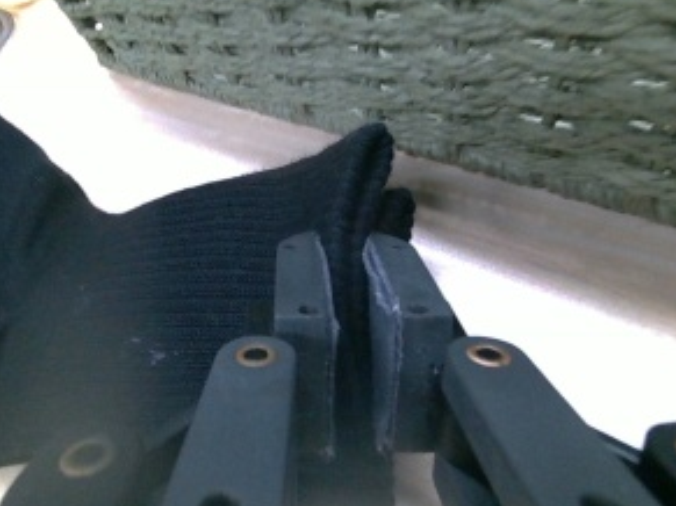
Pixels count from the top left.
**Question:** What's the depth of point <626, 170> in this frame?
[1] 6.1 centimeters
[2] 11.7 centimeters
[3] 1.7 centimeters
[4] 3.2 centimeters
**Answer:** [2] 11.7 centimeters

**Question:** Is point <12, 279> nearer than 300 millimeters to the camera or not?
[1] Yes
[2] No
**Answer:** [1] Yes

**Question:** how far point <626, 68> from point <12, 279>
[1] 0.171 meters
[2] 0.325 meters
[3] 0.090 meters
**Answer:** [1] 0.171 meters

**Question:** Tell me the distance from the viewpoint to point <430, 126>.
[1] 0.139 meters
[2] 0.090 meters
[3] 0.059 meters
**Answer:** [1] 0.139 meters

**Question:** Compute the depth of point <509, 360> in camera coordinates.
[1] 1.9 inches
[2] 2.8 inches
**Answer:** [2] 2.8 inches

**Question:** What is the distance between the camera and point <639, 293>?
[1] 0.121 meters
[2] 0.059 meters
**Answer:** [1] 0.121 meters

